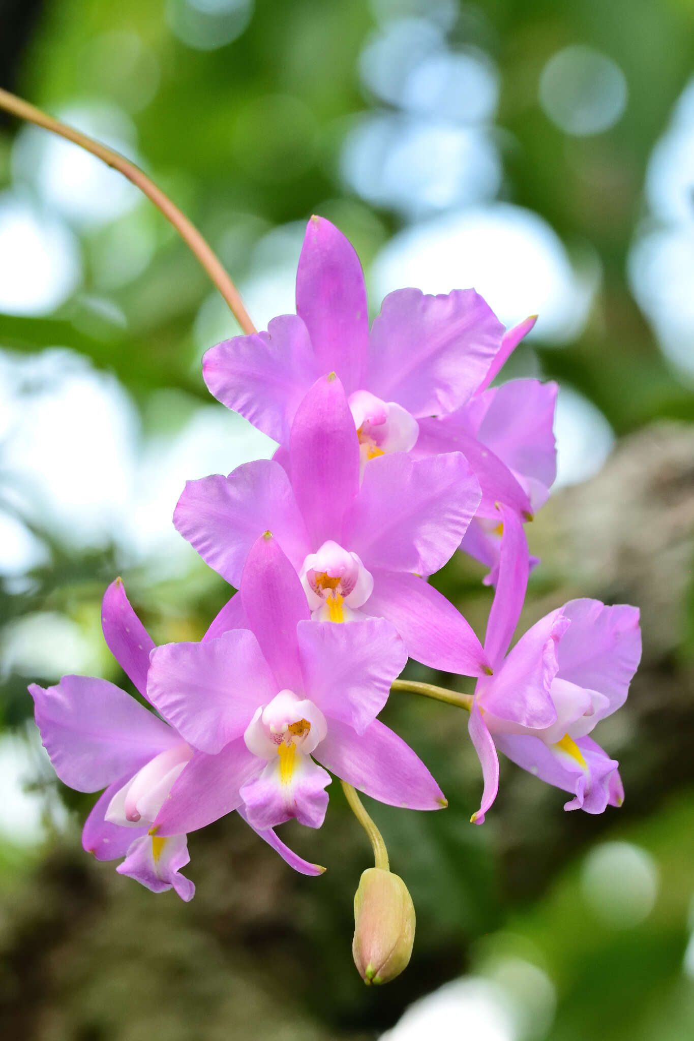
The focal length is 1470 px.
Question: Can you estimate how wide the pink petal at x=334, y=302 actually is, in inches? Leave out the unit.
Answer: 0.6

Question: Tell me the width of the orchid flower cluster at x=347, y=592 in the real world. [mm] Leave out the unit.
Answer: 140

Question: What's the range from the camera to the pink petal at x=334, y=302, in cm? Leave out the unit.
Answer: 32.7

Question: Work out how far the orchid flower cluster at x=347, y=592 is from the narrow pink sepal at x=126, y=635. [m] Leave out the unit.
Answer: 0.049

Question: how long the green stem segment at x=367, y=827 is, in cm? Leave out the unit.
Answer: 2.1

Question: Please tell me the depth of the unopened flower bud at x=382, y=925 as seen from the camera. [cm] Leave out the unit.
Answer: 29.3

